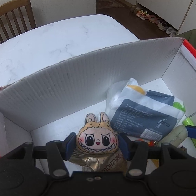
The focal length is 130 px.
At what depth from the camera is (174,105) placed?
15.4 cm

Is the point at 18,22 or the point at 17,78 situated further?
the point at 18,22

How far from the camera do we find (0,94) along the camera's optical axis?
10.0 cm

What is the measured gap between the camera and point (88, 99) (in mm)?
194

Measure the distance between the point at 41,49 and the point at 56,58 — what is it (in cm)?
6.1

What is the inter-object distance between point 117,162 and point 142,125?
0.062 m

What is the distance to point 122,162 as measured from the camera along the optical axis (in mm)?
149

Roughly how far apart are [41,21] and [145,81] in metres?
1.053

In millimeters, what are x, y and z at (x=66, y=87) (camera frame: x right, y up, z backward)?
(-36, 12, -147)

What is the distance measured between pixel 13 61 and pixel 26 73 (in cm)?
7.7

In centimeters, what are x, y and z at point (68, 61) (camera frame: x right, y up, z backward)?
(-2.8, 3.5, -11.8)

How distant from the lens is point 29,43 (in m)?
0.298

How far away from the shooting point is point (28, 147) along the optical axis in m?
0.082

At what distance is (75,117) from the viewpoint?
0.670ft

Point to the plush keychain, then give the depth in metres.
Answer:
[98, 140], 0.137 metres

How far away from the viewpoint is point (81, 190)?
0.046m

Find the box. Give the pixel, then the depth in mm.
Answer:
(73,85), 150 mm

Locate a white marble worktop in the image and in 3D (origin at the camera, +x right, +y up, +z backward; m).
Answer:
[40,45], at (-0.147, 0.138, -0.291)

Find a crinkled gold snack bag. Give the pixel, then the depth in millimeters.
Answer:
(101, 162), 133 millimeters

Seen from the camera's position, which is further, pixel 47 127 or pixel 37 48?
pixel 37 48

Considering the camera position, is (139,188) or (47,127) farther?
(47,127)
